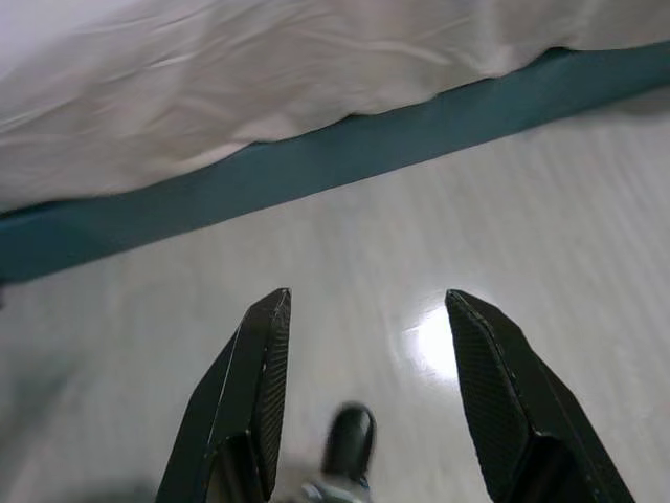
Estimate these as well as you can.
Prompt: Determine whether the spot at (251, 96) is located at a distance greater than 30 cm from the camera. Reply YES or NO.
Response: YES

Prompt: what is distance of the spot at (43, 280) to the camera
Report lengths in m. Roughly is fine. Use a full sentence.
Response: The estimated depth of the spot at (43, 280) from the camera is 0.84 m.

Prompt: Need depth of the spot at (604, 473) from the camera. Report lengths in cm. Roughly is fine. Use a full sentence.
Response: From where the picture was taken, the spot at (604, 473) is about 6 cm away.

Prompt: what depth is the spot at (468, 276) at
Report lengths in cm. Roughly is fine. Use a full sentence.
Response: The estimated depth of the spot at (468, 276) from the camera is 70 cm.

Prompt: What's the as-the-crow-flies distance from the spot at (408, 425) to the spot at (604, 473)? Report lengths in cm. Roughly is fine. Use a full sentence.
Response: The distance from the spot at (408, 425) to the spot at (604, 473) is 63 cm.

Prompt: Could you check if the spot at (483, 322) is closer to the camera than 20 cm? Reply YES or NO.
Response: YES

